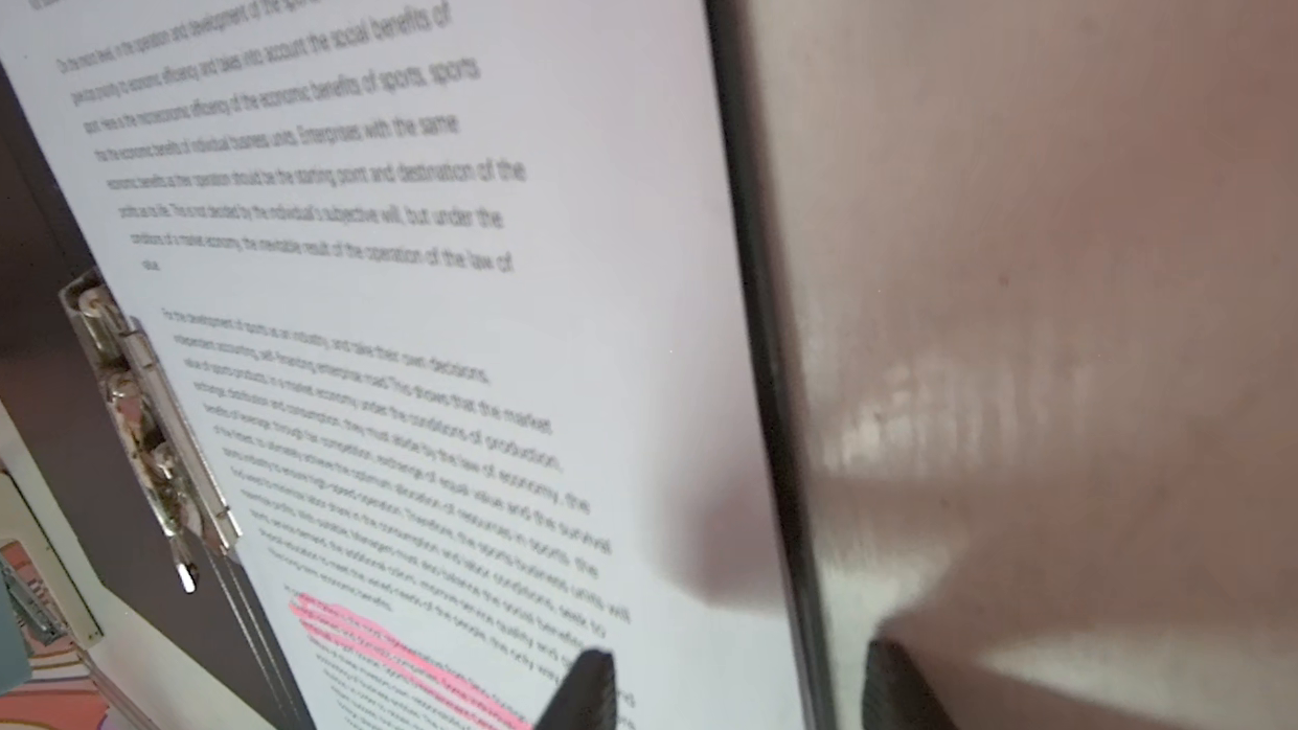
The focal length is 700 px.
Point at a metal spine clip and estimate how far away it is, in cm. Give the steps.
Position in the image: (152, 426)
Opposite edges: (89, 272), (205, 544)
Size in the image = √((205 − 89)² + (544 − 272)²) = 296 px
True size ≈ 9.2 cm
Depth = focal length × true size / size in the image = 700 × 9.2 / 296 = 21.8 cm
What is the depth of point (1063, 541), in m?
0.07
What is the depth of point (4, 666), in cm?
48.1
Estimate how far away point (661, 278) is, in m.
0.09
